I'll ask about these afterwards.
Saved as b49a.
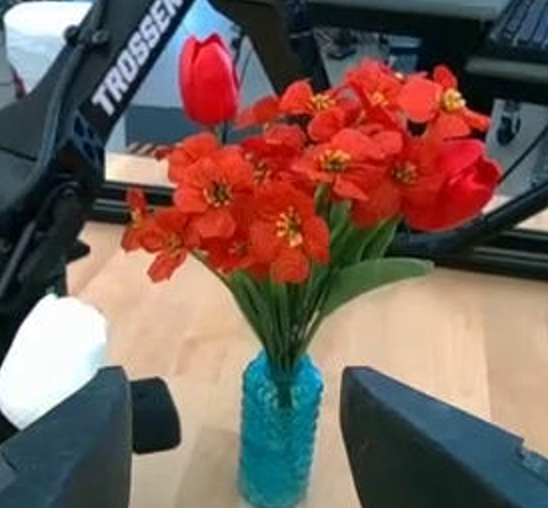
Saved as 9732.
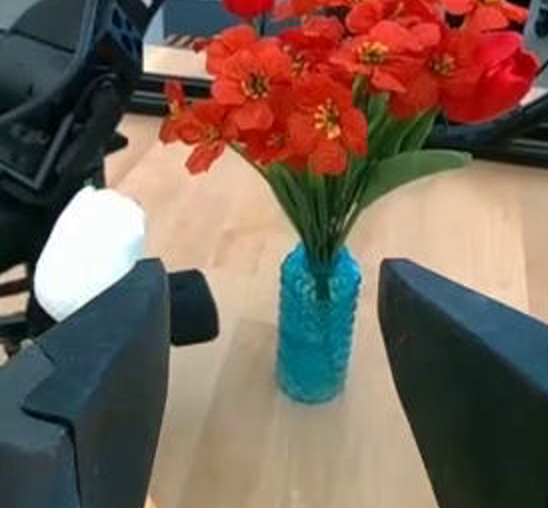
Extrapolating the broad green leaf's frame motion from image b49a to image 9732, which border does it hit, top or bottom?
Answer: top
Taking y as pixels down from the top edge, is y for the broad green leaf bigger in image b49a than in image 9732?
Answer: yes
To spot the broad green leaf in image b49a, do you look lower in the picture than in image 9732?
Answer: yes
